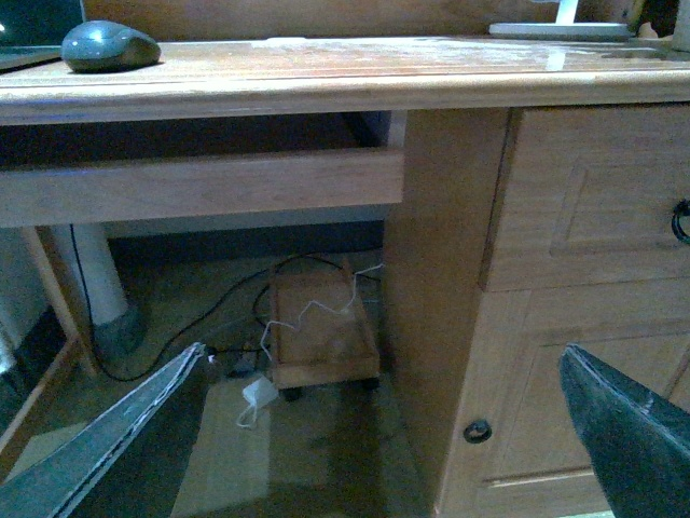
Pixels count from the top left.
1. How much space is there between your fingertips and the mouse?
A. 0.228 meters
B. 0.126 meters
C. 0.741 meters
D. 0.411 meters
D
